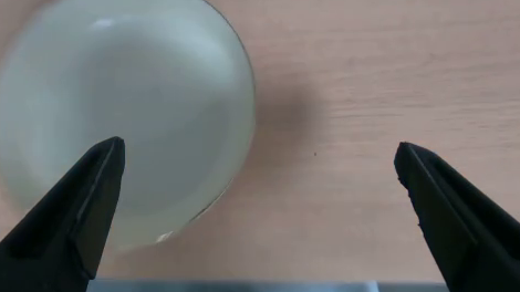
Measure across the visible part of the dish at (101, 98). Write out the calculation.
True size ≈ 15.2 cm
Opposite edges: (3, 58), (243, 158)
Size in pixels = √((243 − 3)² + (158 − 58)²) = 260 px
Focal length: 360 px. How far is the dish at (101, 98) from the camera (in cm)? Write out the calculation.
Distance from the camera = focal length × true size ÷ size in pixels = 360 × 15.2 ÷ 260 = 21.0 cm
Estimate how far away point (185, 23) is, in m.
0.209
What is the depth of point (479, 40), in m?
0.196
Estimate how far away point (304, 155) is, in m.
0.191
